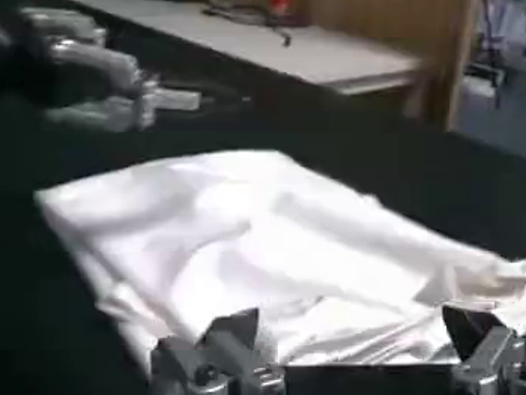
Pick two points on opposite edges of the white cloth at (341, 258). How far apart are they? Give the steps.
Actual size ~ 29.0 cm
Opposite edges: (74, 258), (499, 258)
Size in the image = 499 - 74 = 425 px
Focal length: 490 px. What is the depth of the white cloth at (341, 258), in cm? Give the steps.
Distance from the camera = focal length * actual size / size in the image = 490 * 29.0 / 425 = 33.4 cm
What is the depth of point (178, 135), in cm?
56.1
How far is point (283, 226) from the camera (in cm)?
35.3
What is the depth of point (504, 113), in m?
4.175
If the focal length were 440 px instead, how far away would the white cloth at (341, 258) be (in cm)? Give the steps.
Distance from the camera = focal length * actual size / size in the image = 440 * 29.0 / 425 = 30.0 cm
